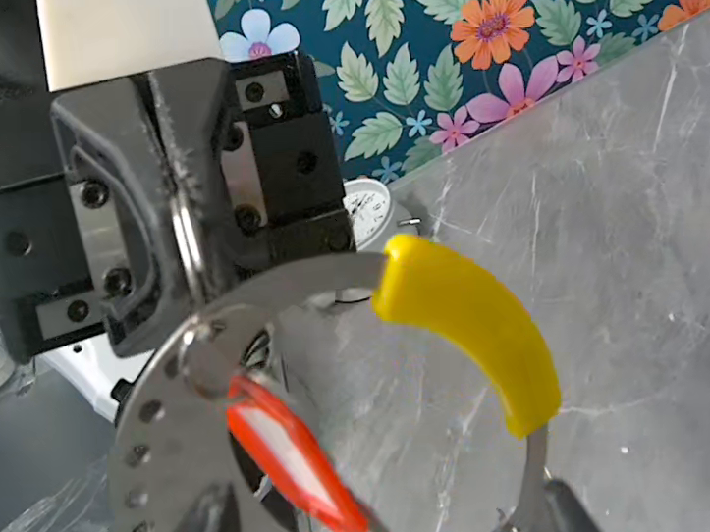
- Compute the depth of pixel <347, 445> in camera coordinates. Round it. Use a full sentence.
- Pixel <347, 445> has a depth from the camera of 0.56m.
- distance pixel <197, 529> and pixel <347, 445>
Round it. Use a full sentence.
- The actual distance between pixel <197, 529> and pixel <347, 445> is close to 0.48m.
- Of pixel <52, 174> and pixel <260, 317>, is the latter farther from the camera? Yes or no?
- no
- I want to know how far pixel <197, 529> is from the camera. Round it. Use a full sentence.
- Seen from the camera, pixel <197, 529> lies at a depth of 0.09m.
